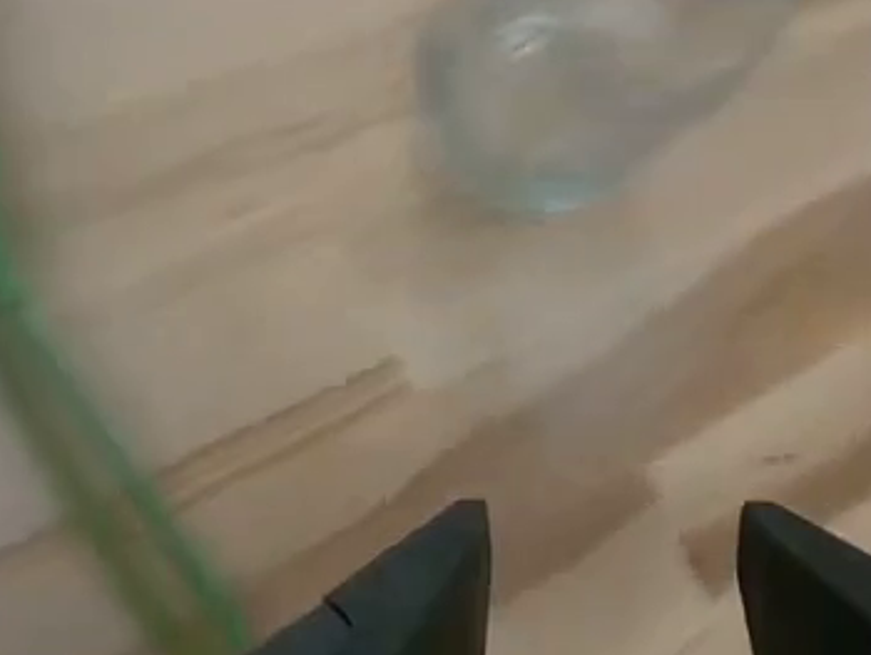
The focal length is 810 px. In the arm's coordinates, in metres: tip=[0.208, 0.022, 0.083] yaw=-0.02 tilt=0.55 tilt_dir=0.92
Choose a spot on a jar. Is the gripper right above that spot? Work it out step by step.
Jar: pixel (583, 61)
Spot straight below the gripper: (449, 508)
Offset right in the picture ≈ 0.036 m
Offset up in the picture ≈ 0.128 m
Picture right, in the arm's axes = (cos(yaw), sin(yaw)) = (cos(-0.02), sin(-0.02)) = (1.000, -0.020)
Picture up, in the arm's axes = (-sin(yaw), cos(yaw)) = (0.020, 1.000)
Move = offset right × picture right + offset up × picture up = 0.036 × (1.000, -0.020) + 0.128 × (0.020, 1.000) = (0.039, 0.127) m
Target = tip + move = (0.208, 0.022) + (0.039, 0.127) = (0.247, 0.149) m
Distance to move = √(0.039² + 0.127²) = 0.133 m
Lined up (within 0.02 m)? 0.133 ≥ 0.02, so no
